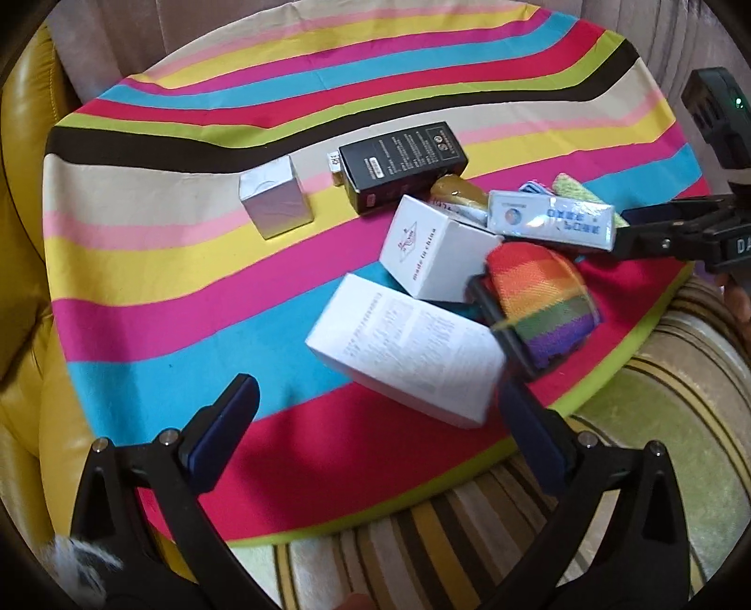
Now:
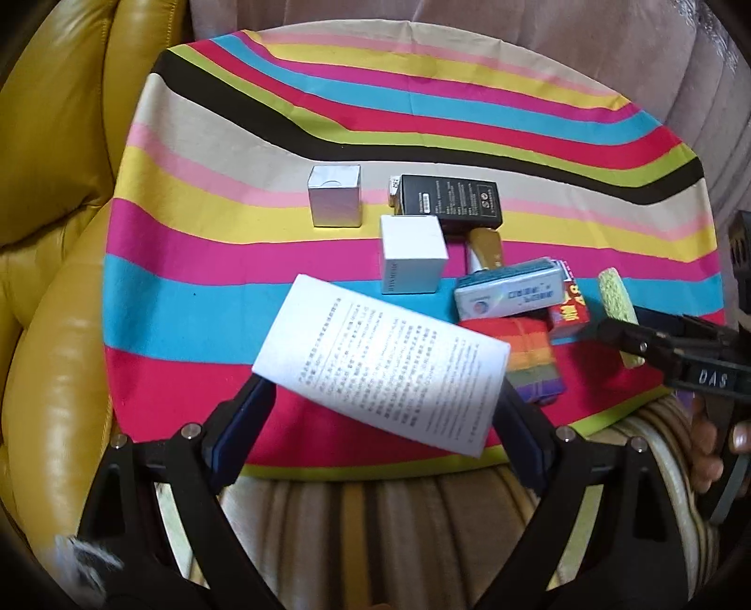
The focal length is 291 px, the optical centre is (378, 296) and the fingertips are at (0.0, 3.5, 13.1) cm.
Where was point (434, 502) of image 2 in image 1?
[514, 491]
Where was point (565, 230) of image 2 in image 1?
[528, 147]
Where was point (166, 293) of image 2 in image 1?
[141, 376]
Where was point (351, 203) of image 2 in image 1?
[294, 199]
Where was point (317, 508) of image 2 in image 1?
[393, 548]
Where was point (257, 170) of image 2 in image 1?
[186, 206]
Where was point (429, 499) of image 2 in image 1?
[508, 490]
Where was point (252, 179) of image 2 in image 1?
[184, 217]
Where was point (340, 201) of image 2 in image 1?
[282, 201]
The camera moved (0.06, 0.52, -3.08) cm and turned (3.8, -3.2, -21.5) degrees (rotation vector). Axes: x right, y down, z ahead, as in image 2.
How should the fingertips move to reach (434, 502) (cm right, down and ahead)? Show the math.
In image 1: (514, 491)
Lens distortion: too large to triangulate
Estimated depth ≈ 11.9 cm
Right of the camera ≈ 2.8 cm
Down from the camera ≈ 10.6 cm
From the fingertips = (right, down, depth) - fingertips = (2.8, 10.6, 11.9) - (0.0, 3.5, 13.1) = (2.8, 7.1, -1.2) cm
Is that point where the fingertips would close? no
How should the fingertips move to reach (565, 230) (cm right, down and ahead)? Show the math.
In image 1: (528, 147)
Lens distortion: too large to triangulate
Estimated depth ≈ 26.4 cm
Right of the camera ≈ 20.5 cm
Down from the camera ≈ -7.2 cm
From the fingertips = (right, down, depth) - fingertips = (20.5, -7.2, 26.4) - (0.0, 3.5, 13.1) = (20.5, -10.7, 13.3) cm
Is that point where the fingertips would close? no
